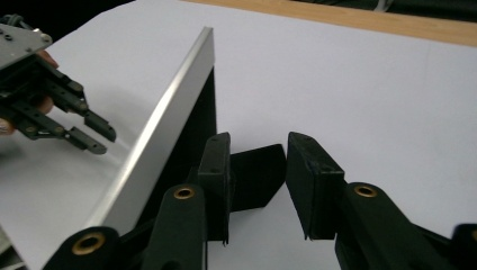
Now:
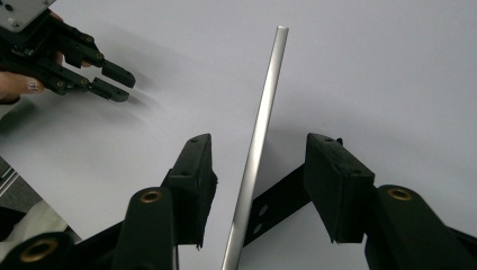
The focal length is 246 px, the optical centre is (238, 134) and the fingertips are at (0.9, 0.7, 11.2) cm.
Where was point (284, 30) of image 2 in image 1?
[207, 29]
